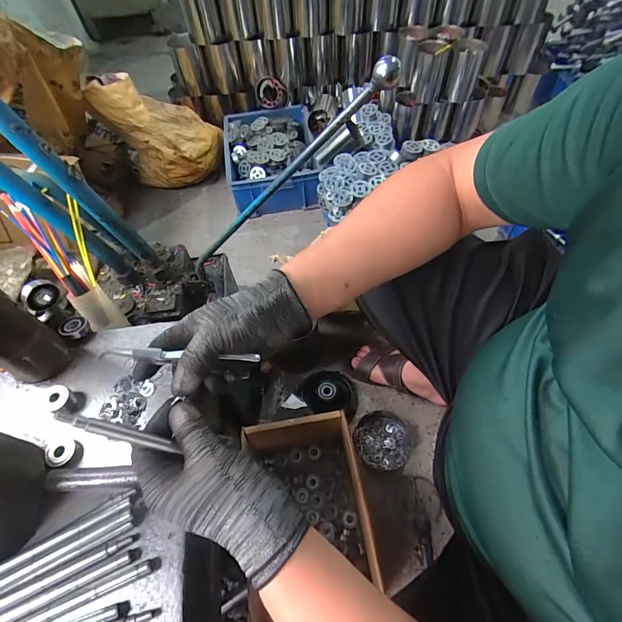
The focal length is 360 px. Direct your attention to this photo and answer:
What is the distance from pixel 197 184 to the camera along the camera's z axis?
1337 millimetres

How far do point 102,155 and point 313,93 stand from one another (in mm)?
881

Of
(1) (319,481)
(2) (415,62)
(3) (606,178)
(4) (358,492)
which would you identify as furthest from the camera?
(2) (415,62)

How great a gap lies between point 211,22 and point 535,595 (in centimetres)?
166.2

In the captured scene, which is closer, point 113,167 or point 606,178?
point 606,178

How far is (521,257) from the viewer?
483 mm

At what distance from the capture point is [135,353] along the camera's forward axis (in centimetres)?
33.6

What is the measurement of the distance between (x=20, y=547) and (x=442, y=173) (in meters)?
0.563

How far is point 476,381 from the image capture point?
39.7cm

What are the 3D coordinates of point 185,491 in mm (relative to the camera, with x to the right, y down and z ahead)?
(-95, 137, 275)

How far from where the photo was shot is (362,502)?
580 millimetres

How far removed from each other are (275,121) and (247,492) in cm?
132.4

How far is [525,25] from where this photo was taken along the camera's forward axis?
1.306 meters

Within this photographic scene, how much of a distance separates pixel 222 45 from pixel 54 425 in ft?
4.667

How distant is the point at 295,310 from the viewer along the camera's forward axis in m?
0.347

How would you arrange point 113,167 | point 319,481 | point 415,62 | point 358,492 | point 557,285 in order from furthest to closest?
point 113,167
point 415,62
point 319,481
point 358,492
point 557,285

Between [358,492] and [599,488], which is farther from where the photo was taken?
[358,492]

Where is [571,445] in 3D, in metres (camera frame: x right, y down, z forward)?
(0.204, 0.105, 0.285)

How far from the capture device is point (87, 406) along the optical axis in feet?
1.399

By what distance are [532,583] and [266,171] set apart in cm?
117.9

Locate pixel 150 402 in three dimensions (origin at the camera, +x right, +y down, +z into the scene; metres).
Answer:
(-0.189, 0.107, 0.427)

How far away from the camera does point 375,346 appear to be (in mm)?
908

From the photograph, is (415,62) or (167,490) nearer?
(167,490)
